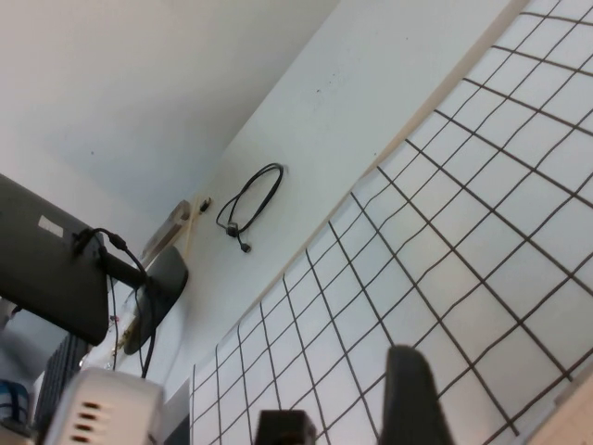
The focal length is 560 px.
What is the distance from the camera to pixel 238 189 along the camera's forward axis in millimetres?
937

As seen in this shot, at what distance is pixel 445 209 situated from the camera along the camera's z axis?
0.471m

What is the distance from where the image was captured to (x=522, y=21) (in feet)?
1.803

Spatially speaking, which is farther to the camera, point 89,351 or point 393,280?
point 89,351

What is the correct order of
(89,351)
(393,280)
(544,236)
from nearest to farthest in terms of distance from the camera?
(544,236)
(393,280)
(89,351)

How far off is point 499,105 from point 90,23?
2.663 ft

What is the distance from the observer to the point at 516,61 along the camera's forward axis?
1.692 ft

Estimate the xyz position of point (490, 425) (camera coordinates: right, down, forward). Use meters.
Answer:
(0.111, 0.108, 0.321)

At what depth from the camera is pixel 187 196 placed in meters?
1.253

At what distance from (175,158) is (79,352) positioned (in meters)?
0.441

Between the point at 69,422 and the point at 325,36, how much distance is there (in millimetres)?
1008

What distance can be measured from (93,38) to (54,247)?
47.7 cm

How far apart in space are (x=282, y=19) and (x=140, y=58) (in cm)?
28.2

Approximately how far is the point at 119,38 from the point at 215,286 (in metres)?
0.565

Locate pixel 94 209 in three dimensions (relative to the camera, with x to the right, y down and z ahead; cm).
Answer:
(-43.7, -5.4, 123.6)

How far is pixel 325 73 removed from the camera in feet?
3.048

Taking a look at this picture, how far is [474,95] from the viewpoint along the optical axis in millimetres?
537

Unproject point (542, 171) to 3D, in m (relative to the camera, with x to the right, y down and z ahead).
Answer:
(0.177, -0.045, 0.405)

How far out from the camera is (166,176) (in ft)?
4.018

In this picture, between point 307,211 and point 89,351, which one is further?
point 89,351

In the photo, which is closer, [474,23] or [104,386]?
[104,386]

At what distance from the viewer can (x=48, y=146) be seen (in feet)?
3.735

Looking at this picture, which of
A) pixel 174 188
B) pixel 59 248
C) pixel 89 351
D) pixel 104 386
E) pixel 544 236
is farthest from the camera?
pixel 174 188
